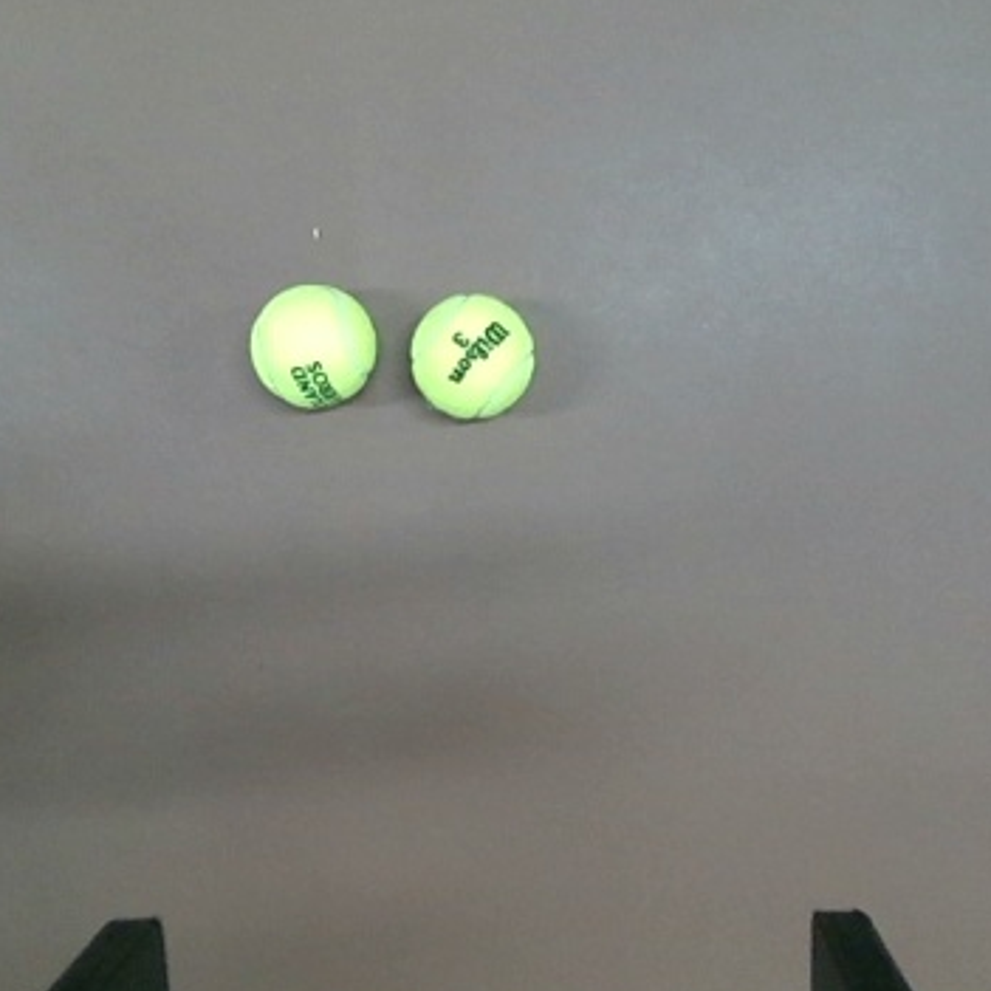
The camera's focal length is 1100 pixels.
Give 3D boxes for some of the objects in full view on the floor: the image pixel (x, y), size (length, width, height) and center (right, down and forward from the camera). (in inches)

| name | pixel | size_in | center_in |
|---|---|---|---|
| yellow tennis ball | [472, 354] | [2.5, 2.5, 2.4] | [-0.4, -3.1, 24.2] |
| yellow tennis ball | [311, 348] | [2.6, 2.5, 2.4] | [-3.8, -3.2, 24.5] |

